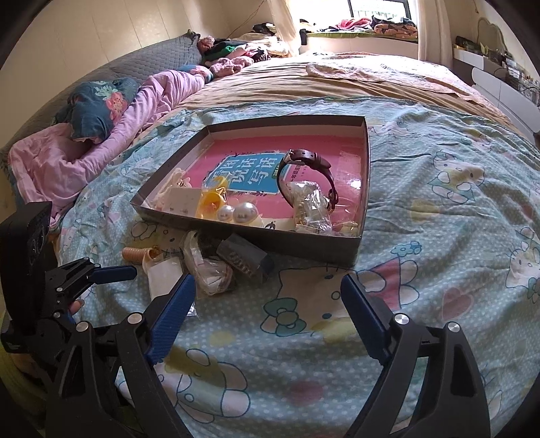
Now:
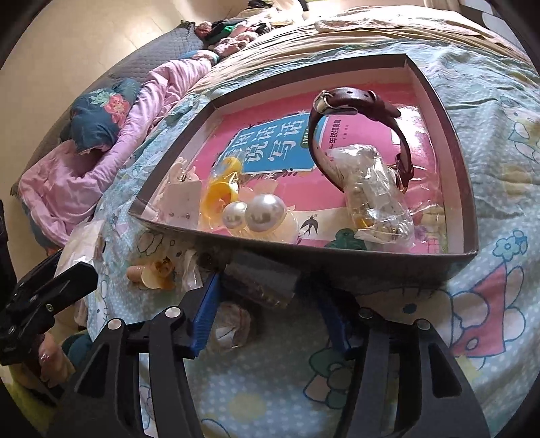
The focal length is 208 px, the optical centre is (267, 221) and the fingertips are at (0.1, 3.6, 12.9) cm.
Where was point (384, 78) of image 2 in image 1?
[344, 133]
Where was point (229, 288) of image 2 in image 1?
[221, 255]
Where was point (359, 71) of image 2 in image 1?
[326, 126]
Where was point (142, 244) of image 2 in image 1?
[137, 230]
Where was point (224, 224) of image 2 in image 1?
[218, 218]
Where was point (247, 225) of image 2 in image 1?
[233, 219]
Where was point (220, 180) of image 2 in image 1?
[212, 190]
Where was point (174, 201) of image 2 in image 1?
[178, 200]
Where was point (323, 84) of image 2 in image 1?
[297, 131]
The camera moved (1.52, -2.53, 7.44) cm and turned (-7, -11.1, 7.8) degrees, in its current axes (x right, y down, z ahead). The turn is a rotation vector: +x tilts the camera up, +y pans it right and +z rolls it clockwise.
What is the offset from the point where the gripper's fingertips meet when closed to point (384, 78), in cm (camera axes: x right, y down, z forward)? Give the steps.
Same point in image 1: (344, 133)
Lens distortion: too large to triangulate
Estimated depth: about 16.5 cm
Right of the camera: about 13.2 cm
Down from the camera: about -16.2 cm
Offset = (right, down, depth) - fingertips = (13.2, -16.2, 16.5) - (0.1, 3.6, 12.9) = (13.1, -19.8, 3.6) cm
Between the fingers? no
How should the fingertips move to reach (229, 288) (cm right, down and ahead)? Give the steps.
Same point in image 1: (221, 255)
Lens distortion: small
Without the rotation = (221, 255) rotated by (7, 11.1, -7.8) degrees = (265, 232)
Disparity in y = 232 - 288 = -56 px
Pixels from centre = 232 - 221 = 11 px
Depth = (focal length * move down - pixels from centre * move ahead) / disparity = (208 * (-2.53) - 11 * 7.44) / (-56) = (-526.24 - 81.84) / (-56) = -608.08 / (-56) = 10.9 cm
Right of the camera: about -2.1 cm
Down from the camera: about 3.7 cm
Offset = (right, down, depth) - fingertips = (-2.1, 3.7, 10.9) - (0.1, 3.6, 12.9) = (-2.2, 0.1, -2.0) cm
Between the fingers? maybe
